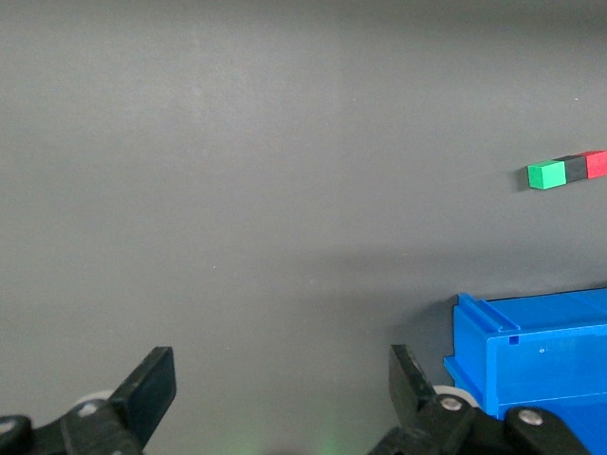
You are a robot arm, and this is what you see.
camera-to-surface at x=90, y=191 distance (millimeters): 561
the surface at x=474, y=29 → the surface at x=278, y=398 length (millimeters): 670
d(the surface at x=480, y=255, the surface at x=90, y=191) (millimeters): 629
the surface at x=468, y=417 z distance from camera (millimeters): 100
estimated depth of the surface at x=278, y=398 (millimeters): 646
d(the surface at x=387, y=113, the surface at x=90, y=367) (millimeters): 643
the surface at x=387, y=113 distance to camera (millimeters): 553
